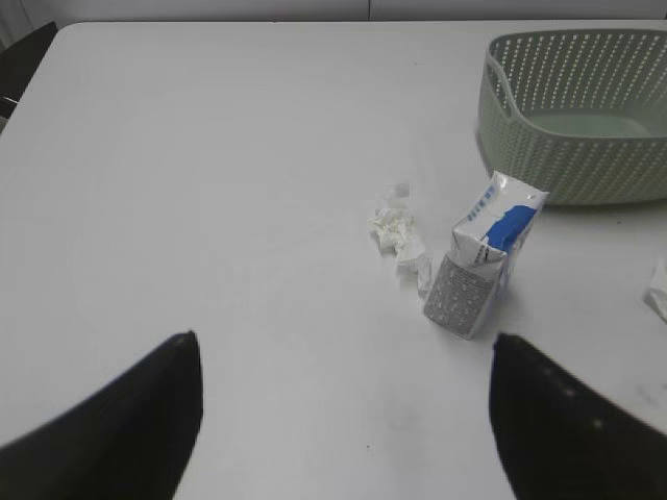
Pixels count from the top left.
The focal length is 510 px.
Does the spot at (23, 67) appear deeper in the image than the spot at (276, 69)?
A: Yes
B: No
A
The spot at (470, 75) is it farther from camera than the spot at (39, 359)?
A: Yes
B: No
A
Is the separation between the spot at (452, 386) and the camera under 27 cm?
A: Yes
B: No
B
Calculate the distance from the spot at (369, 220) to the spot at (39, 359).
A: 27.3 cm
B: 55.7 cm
A
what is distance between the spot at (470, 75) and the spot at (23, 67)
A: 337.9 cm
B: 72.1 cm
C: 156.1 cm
B
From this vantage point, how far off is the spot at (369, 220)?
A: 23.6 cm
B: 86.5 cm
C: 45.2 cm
C
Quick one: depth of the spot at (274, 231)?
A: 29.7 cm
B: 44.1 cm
B
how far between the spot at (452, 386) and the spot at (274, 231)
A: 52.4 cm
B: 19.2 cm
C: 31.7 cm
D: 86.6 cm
B
